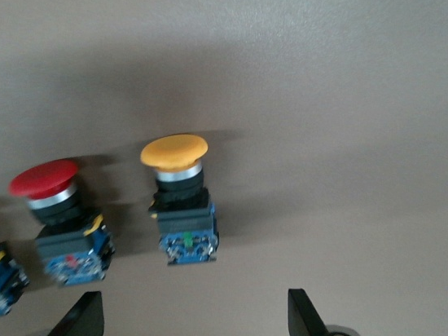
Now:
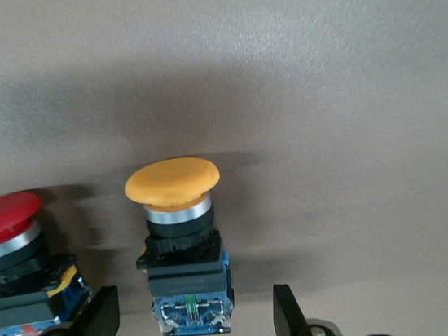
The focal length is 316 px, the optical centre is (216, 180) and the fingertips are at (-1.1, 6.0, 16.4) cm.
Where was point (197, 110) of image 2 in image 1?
[193, 92]
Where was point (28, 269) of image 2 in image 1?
[70, 214]
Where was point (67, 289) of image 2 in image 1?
[96, 231]
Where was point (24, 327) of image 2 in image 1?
[67, 257]
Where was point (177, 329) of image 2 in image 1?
[178, 259]
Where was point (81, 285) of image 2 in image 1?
[104, 231]
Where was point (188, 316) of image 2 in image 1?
[185, 248]
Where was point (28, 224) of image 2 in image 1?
[68, 183]
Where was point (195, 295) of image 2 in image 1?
[191, 233]
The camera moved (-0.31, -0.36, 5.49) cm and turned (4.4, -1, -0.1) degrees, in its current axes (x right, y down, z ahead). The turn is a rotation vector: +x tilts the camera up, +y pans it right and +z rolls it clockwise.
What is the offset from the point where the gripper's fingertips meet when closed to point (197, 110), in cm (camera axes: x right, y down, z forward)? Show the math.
In image 1: (193, 92)
Lens distortion: small
Without the rotation = (193, 92) rotated by (-4.4, 1, 0.1) degrees = (199, 118)
Parallax in y = 118 - 110 = 8 px, too small to triangulate
Estimated depth ≈ 14.4 cm
Right of the camera = (x - centre x) * depth / focal length = (197 - 216) * 14.4 / 316 = -0.9 cm
Down from the camera = (y - centre y) * depth / focal length = (110 - 180) * 14.4 / 316 = -3.2 cm
Offset = (right, down, depth) - fingertips = (-0.9, -3.2, 14.4) - (-1.1, 6.0, 16.4) = (0.2, -9.2, -2.0) cm
Between the fingers? no
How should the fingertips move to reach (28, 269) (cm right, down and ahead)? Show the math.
In image 1: (70, 214)
Lens distortion: small
Without the rotation = (70, 214) rotated by (-4.4, 1, 0.1) degrees = (75, 238)
Parallax in x = 75 - 28 = 47 px
Pixels from centre = 75 - 216 = -141 px
Depth = (focal length * move right - pixels from centre * move ahead) / parallax = (316 * (-0.31) - (-141) * 5.49) / 47 = (-97.96 - (-774.09)) / 47 = 676.13 / 47 = 14.4 cm
Right of the camera = (x - centre x) * depth / focal length = (28 - 216) * 14.4 / 316 = -8.6 cm
Down from the camera = (y - centre y) * depth / focal length = (269 - 180) * 14.4 / 316 = 4.1 cm
Offset = (right, down, depth) - fingertips = (-8.6, 4.1, 14.4) - (-1.1, 6.0, 16.4) = (-7.5, -1.9, -2.0) cm
Between the fingers? no
